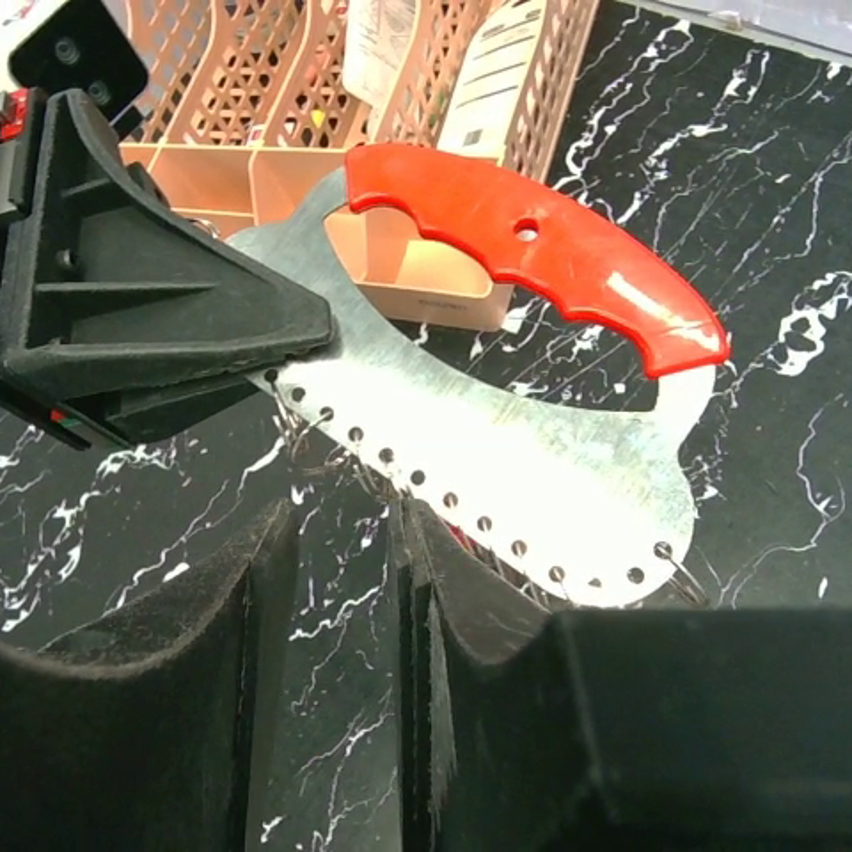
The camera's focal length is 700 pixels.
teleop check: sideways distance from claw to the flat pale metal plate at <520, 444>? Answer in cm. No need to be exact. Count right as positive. 4
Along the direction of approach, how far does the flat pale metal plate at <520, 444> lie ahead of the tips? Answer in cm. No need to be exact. 2
